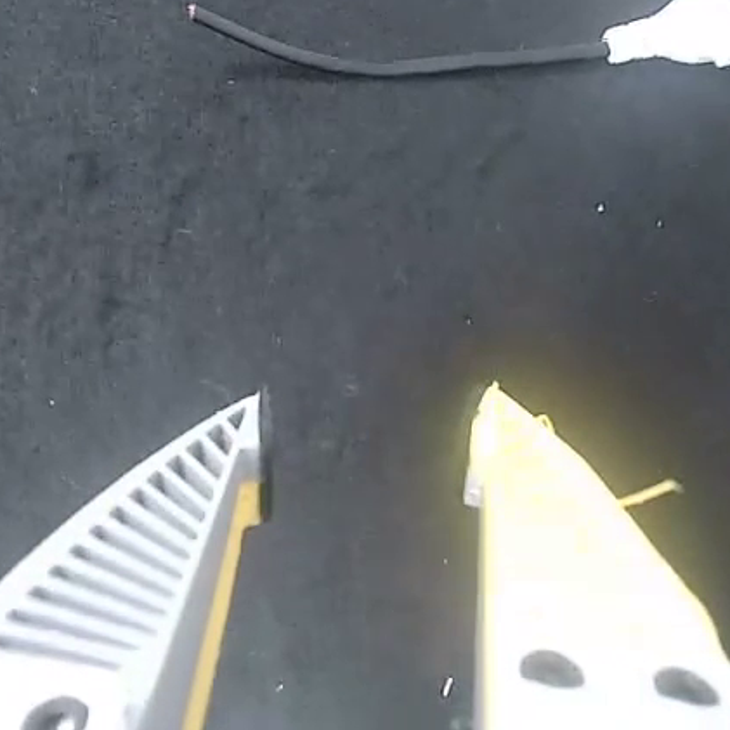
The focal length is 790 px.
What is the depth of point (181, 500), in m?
0.10
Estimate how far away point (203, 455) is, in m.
0.12
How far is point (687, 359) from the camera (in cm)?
22.0
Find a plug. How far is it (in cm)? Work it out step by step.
Position in the image: (699, 26)
Edges: (672, 0), (703, 62)
Size in the image = √((703 − 672)² + (62 − 0)²) = 69 px
True size ≈ 2.2 cm
Depth = focal length × true size / size in the image = 790 × 2.2 / 69 = 25.2 cm
